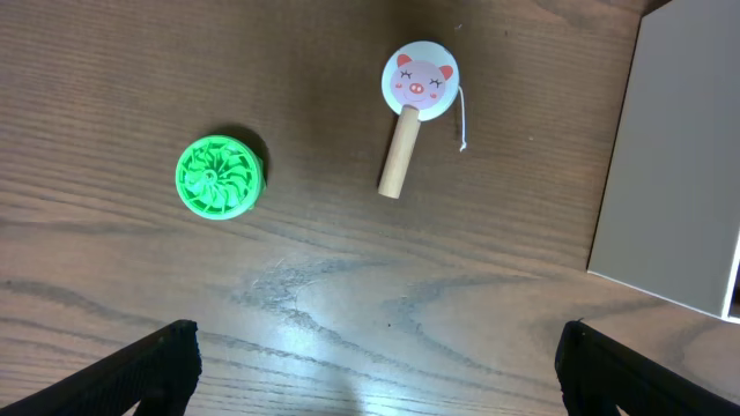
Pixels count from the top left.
Assuming the fingertips can cover 13 centimeters in a straight line, is the green toy close enough for them to reach?
No.
To head to the white face disc, should the green toy move down or up in the image?
Up.
Would moving the gripper ahead by 7 centimeters carry its fingertips past the white face disc?
No.
What sideways direction in this view does the wooden handle need to be moved for it to be in line with the gripper?
Left.
To get the green toy over to the white face disc, would it have to go right or left in the image?
Right.
down or up in the image to keep the gripper away from the wooden handle?
Down.
